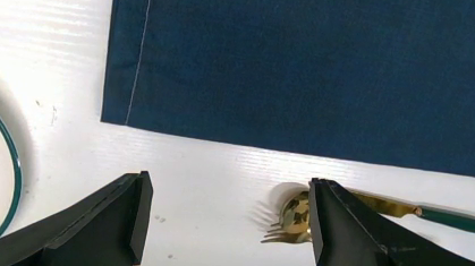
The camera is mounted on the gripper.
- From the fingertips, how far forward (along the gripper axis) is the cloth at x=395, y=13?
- 0.202 meters
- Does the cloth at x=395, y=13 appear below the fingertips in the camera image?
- no
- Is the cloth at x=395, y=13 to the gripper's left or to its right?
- right
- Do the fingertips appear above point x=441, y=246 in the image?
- yes
